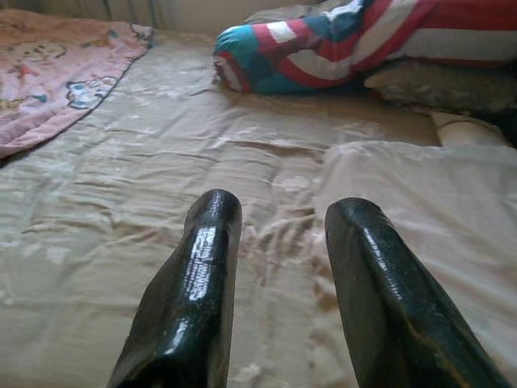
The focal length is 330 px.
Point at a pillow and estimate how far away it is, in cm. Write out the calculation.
Pixel: (406, 82)
Opposite edges: (439, 108), (443, 66)
Apparent span = √((443 − 439)² + (108 − 66)²) = 42 px
True span ≈ 11.4 cm
Depth = focal length × true span / apparent span = 330 × 11.4 / 42 = 89.6 cm
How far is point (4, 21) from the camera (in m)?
1.186
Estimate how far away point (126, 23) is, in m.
1.257
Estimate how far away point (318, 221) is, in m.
0.514
